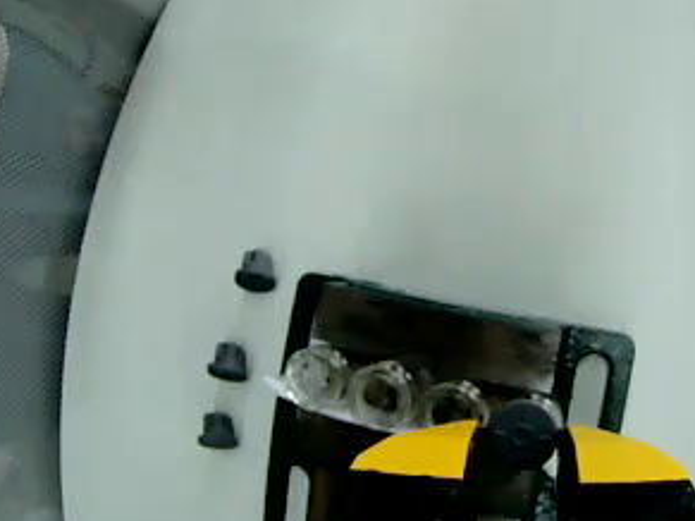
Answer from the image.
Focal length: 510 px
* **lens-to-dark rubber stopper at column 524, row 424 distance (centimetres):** 9.9
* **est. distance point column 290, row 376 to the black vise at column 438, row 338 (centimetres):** 5.0
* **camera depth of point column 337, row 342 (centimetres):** 16.0
